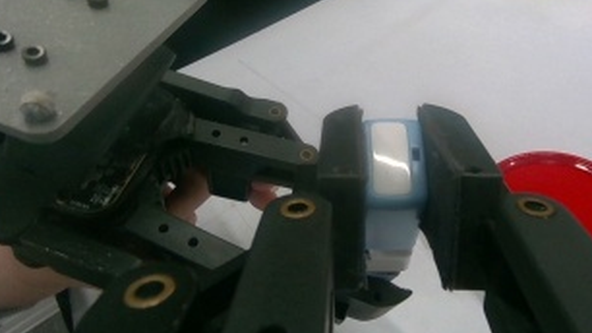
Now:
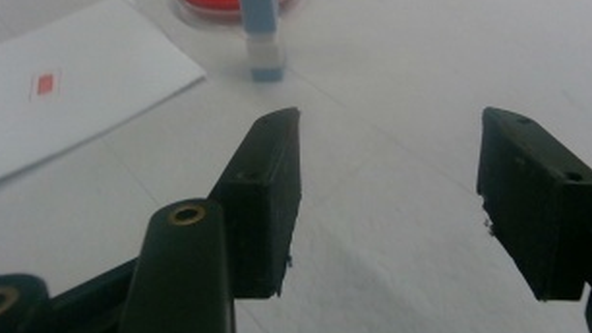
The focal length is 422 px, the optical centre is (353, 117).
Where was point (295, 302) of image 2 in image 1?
out of view
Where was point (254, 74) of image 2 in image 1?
out of view
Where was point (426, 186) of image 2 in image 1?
out of view
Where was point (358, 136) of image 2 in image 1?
out of view
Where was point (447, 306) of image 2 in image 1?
out of view
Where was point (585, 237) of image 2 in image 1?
on the gripper
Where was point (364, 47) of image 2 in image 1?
out of view
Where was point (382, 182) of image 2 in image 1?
out of view
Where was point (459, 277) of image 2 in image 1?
out of view
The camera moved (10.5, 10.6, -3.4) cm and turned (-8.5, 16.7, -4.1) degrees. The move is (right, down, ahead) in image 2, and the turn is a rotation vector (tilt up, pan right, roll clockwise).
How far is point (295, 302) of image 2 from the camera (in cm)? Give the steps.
In image 1: out of view, so can't triangulate
Estimated depth ~ 14.2 cm
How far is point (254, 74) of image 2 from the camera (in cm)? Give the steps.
In image 1: out of view, so can't triangulate
Estimated depth ~ 21.5 cm
